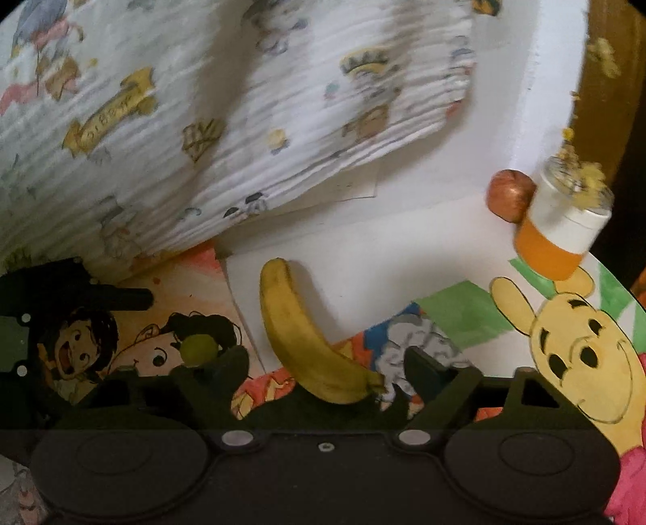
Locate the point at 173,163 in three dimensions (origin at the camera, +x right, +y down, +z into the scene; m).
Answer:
(-0.099, -0.075, 0.168)

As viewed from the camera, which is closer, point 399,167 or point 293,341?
point 293,341

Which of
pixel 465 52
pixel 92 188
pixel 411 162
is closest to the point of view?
pixel 92 188

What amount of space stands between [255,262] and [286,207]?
0.181 feet

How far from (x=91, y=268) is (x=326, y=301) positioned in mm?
197

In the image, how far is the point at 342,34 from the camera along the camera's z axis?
0.149m

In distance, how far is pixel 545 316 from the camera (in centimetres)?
22.0

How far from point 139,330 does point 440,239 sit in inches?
11.39

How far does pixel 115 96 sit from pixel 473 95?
31.4cm

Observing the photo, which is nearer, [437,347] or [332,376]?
[332,376]

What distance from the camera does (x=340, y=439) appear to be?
0.054 metres

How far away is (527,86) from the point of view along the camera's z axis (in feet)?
0.828

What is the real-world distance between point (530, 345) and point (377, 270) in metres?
0.149

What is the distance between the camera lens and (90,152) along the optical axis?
0.433 feet

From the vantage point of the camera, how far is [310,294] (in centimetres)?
24.2

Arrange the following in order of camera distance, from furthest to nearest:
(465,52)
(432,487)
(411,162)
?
1. (411,162)
2. (465,52)
3. (432,487)

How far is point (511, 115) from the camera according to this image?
0.278 meters

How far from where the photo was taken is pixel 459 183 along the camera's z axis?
12.71 inches

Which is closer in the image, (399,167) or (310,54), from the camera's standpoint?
(310,54)

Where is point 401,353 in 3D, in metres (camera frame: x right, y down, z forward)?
(0.053, 0.052, 0.205)

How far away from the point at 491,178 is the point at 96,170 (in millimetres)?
415

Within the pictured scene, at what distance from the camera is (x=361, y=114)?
191 mm

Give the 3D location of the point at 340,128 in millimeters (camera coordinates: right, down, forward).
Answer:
(10, -106, 195)
